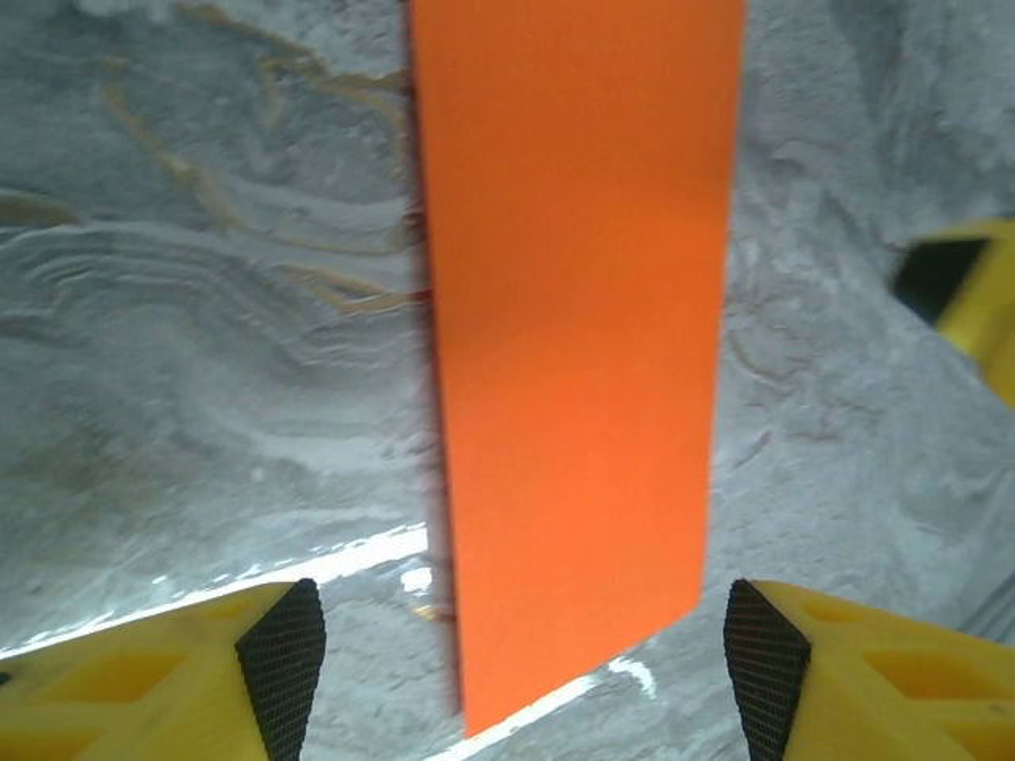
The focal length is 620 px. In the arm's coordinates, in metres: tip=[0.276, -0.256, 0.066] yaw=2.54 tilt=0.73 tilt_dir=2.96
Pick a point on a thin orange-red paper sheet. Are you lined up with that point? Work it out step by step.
Thin orange-red paper sheet: at (576, 119)
Going straight down, the gripper lands at: (366, 510)
Gap right in the picture ≈ 0.052 m
Gap up in the picture ≈ 0.085 m
Picture right, in the arm's axes = (cos(yaw), sin(yaw)) = (cos(2.54), sin(2.54)) = (-0.824, 0.566)
Picture up, in the arm's axes = (-sin(yaw), cos(yaw)) = (-0.566, -0.824)
Move = gap right · picture right + gap up · picture up = 0.052 · (-0.824, 0.566) + 0.085 · (-0.566, -0.824) = (-0.091, -0.041) m
Target = tip + move = (0.276, -0.256) + (-0.091, -0.041) = (0.185, -0.297) m
Length of the move = √((-0.091)² + (-0.041)²) = 0.100 m
Lined up (within 0.02 m)? 0.100 ≥ 0.02, so no
